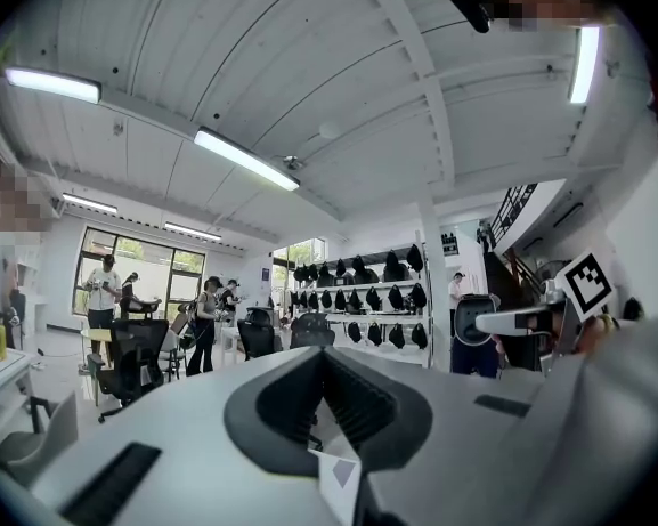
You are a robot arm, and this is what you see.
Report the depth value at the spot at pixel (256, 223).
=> Around 3.41 m.
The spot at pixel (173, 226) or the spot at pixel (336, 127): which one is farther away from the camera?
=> The spot at pixel (173, 226) is farther.
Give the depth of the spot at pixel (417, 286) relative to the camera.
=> The spot at pixel (417, 286) sits about 1.67 m away.
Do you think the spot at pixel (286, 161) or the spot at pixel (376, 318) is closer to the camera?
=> The spot at pixel (286, 161) is closest.
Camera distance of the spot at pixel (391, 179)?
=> 2.21 m, roughly.
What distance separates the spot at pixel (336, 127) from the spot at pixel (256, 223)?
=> Just about 2.73 m.
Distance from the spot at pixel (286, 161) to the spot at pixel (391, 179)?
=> 1.49 m
